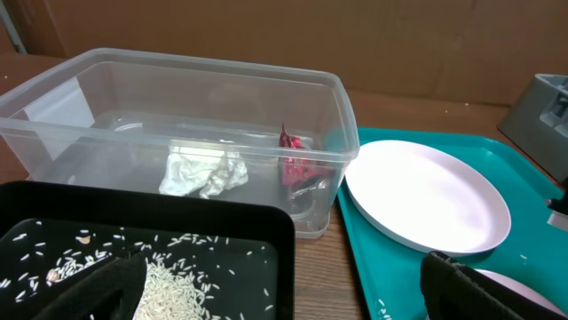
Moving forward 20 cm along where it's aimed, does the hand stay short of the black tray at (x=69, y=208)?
no
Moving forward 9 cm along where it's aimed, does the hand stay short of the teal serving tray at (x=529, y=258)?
yes
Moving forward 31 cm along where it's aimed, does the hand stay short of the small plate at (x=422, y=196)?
no
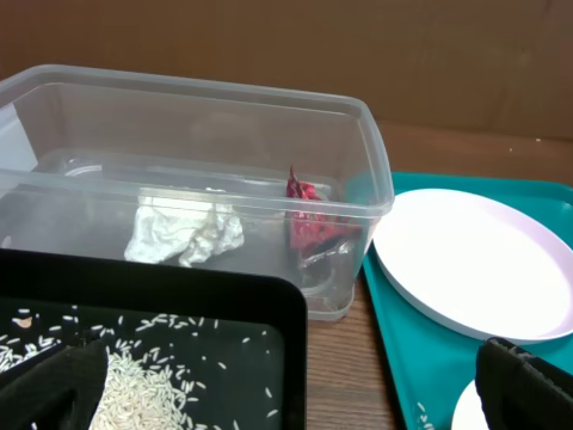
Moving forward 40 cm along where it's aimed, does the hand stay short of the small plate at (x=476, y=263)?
no
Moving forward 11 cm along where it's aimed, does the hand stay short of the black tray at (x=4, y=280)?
yes
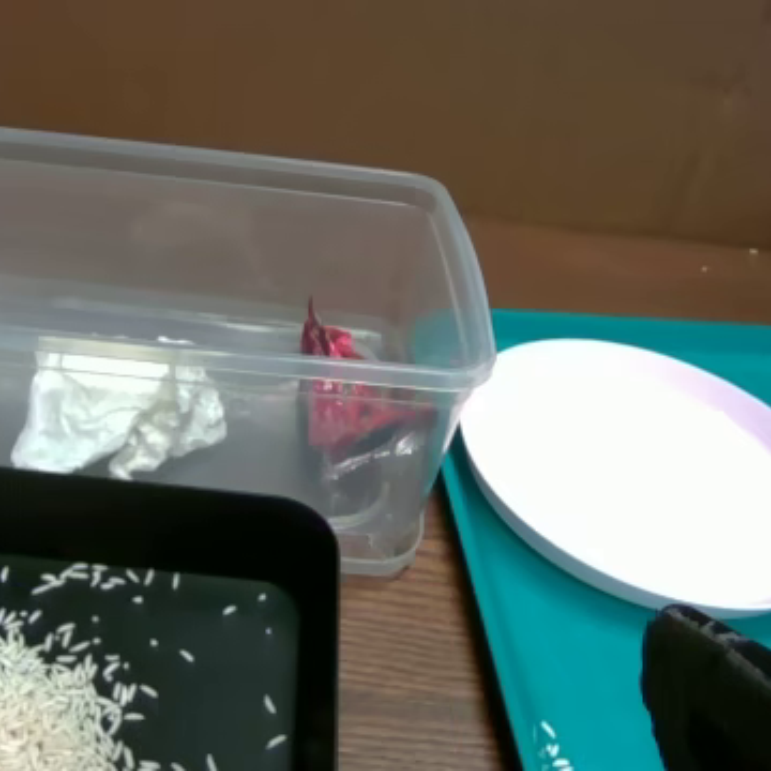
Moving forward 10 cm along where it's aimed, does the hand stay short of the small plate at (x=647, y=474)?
yes
